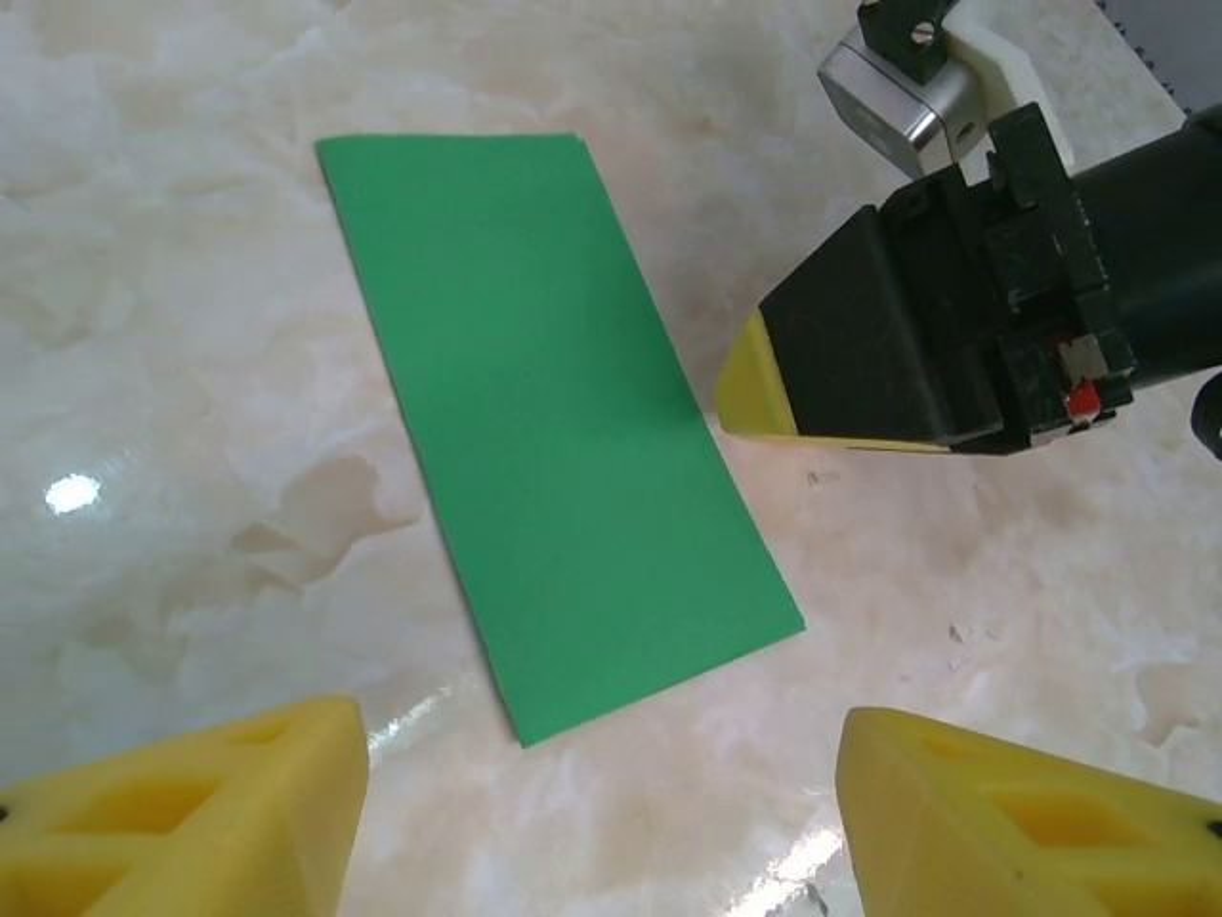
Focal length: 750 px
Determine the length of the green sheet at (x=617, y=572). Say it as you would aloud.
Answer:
Seven inches.
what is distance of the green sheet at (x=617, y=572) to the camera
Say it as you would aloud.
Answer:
Nine inches.
